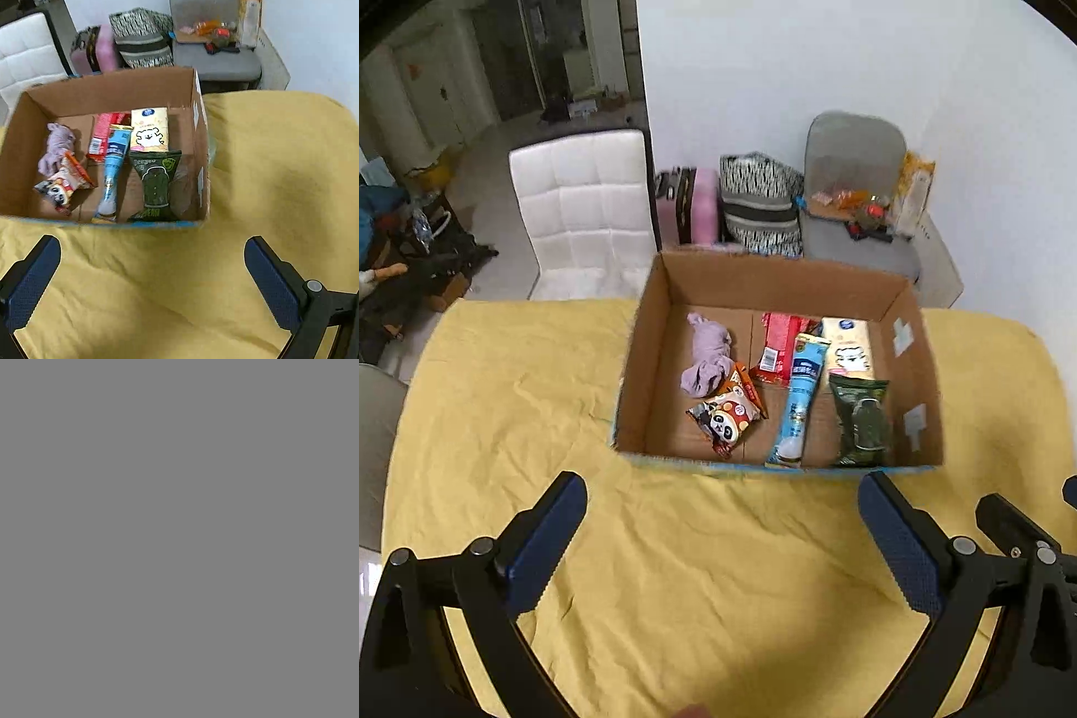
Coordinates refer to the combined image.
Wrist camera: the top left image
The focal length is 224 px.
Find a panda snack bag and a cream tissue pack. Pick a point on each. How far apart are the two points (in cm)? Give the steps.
Panda snack bag: at (63, 187), depth ≈ 35.6 cm
Cream tissue pack: at (150, 134), depth ≈ 36.4 cm
Difference across the image ≈ 17.0 cm
Depth difference = 36.4 - 35.6 = 0.8 cm
Total distance = √(difference across the image² + depth difference²) = √(17.0² + 0.8²) = 17.0 cm
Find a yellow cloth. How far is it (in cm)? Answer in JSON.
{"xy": [280, 182], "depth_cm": 34.8}
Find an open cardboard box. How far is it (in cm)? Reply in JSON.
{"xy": [9, 144], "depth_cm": 34.8}
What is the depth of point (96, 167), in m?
0.413
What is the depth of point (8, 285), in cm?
6.5
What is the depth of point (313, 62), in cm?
50.4
